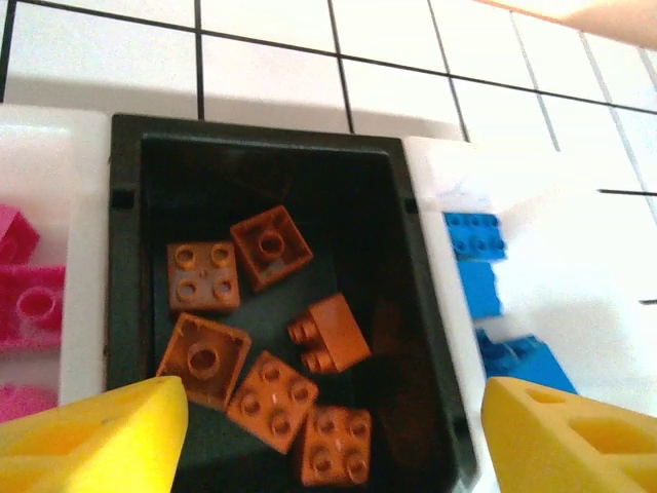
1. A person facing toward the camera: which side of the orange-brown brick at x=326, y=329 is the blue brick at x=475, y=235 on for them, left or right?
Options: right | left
left
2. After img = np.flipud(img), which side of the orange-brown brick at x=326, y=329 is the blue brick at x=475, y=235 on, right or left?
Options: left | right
right
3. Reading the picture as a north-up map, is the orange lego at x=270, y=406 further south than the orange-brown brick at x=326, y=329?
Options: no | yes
yes
